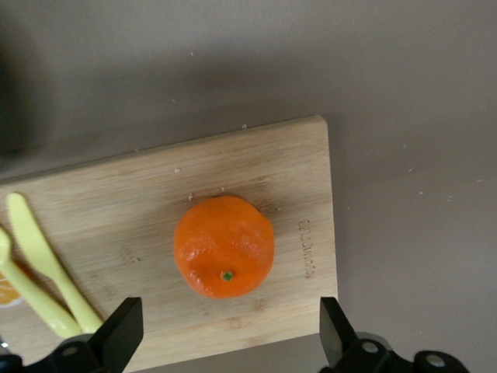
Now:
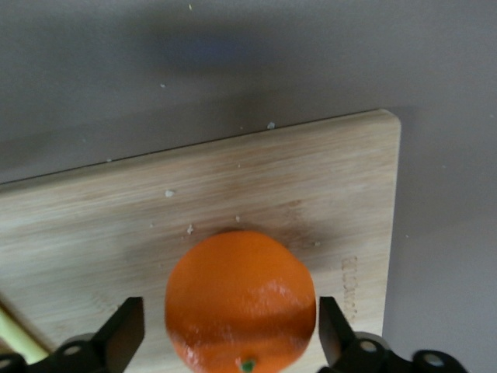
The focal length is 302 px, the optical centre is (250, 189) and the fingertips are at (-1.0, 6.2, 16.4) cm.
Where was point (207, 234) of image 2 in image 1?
[202, 200]
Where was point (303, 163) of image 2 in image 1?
[264, 150]
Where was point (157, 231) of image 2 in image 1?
[168, 198]
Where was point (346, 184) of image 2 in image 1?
[295, 164]
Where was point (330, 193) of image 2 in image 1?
[285, 171]
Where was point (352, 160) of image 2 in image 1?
[297, 148]
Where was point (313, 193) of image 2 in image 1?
[273, 171]
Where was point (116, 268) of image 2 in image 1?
[138, 227]
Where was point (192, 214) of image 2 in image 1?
[192, 186]
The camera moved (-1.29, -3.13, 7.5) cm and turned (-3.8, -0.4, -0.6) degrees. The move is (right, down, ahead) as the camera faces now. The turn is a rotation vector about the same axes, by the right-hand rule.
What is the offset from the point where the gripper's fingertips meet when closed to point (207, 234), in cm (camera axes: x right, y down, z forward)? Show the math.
Match in image 1: (202, 200)
Lens distortion: small
Without the rotation = (202, 200) rotated by (3.8, 0.4, 0.6) degrees = (204, 179)
Disparity in y = 179 - 234 = -55 px
Pixels from centre = 179 - 189 = -10 px
Depth = (focal length · move down - pixels from centre · move ahead) / disparity = (302 · (-3.13) - (-10) · 7.5) / (-55) = (-945.26 - (-75)) / (-55) = -870.26 / (-55) = 15.8 cm
Right of the camera = (x - centre x) · depth / focal length = (207 - 250) · 15.8 / 302 = -2.2 cm
Down from the camera = (y - centre y) · depth / focal length = (234 - 189) · 15.8 / 302 = 2.4 cm
Offset = (right, down, depth) - fingertips = (-2.2, 2.4, 15.8) - (-1.0, 6.2, 16.4) = (-1.2, -3.8, -0.6) cm
Between the fingers? no
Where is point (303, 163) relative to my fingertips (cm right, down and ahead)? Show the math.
Match in image 1: (264, 150)
Lens distortion: small
Without the rotation = (264, 150) rotated by (3.8, 0.4, 0.6) degrees = (267, 130)
Disparity in x = 267 - 303 = -36 px
Pixels from centre = 267 - 250 = 17 px
Depth = (focal length · move right - pixels from centre · move ahead) / disparity = (302 · (-1.29) - 17 · 7.5) / (-36) = (-389.58 - 127.5) / (-36) = -517.08 / (-36) = 14.4 cm
Right of the camera = (x - centre x) · depth / focal length = (303 - 250) · 14.4 / 302 = 2.5 cm
Down from the camera = (y - centre y) · depth / focal length = (163 - 189) · 14.4 / 302 = -1.2 cm
Offset = (right, down, depth) - fingertips = (2.5, -1.2, 14.4) - (-1.0, 6.2, 16.4) = (3.5, -7.4, -2.0) cm
Between the fingers? no
